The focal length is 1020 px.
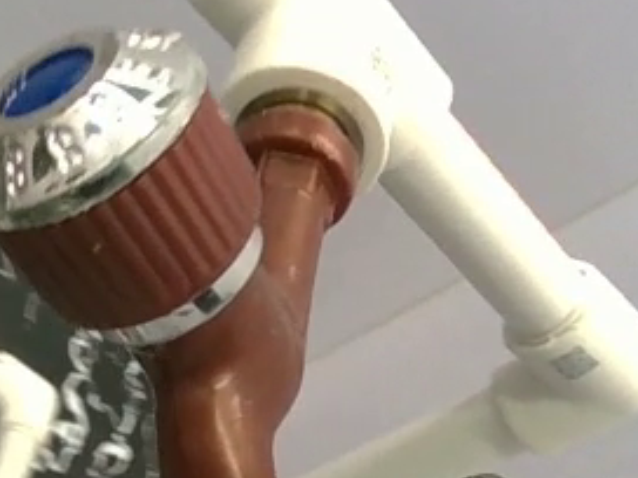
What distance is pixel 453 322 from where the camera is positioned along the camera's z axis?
0.724m

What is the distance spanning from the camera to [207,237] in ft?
0.455

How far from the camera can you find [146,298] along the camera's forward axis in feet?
0.449

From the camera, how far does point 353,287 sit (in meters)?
0.777

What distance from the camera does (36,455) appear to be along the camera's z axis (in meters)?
0.588

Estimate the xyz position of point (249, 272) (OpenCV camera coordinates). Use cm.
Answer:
(-1.0, 0.5, 14.9)

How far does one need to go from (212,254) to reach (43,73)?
0.033 meters

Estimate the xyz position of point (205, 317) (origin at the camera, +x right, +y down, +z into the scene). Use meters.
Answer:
(-0.016, 0.011, 0.144)

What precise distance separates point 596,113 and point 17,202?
60.0 centimetres

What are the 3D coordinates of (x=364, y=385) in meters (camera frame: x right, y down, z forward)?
(0.032, 0.108, 0.741)

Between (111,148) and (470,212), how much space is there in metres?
0.146

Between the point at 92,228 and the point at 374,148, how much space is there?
0.091 m

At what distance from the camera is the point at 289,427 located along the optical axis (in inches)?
30.13

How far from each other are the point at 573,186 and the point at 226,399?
0.597 meters

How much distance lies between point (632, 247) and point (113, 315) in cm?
56.1

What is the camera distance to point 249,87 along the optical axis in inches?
8.01

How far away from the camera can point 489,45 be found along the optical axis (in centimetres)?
67.0

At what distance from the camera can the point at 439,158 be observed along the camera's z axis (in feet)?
0.811
